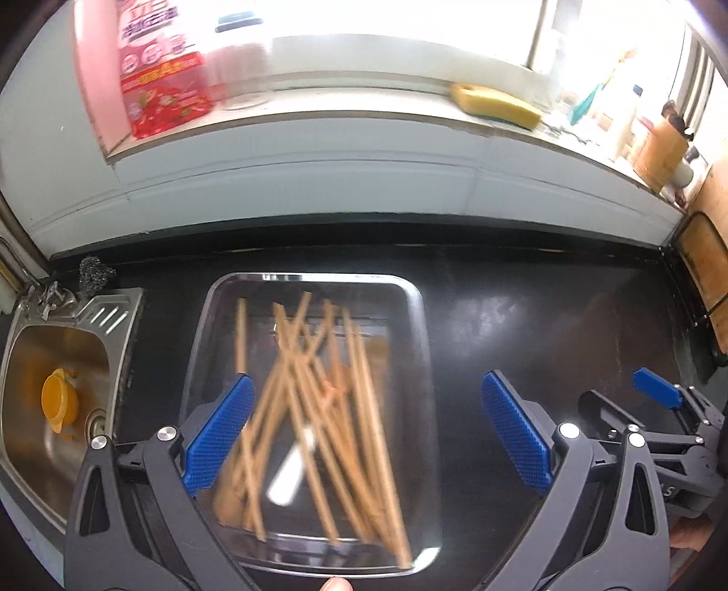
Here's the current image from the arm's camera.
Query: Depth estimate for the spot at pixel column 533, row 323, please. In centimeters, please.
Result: 30.4 centimeters.
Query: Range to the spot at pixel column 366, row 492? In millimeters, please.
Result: 186 millimeters.
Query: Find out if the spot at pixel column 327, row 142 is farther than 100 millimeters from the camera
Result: Yep.
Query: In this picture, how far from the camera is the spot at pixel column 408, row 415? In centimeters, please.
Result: 23.3 centimeters.
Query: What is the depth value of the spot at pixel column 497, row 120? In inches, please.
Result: 9.4 inches.
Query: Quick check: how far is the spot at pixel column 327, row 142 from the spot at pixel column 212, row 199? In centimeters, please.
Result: 15.4 centimeters.
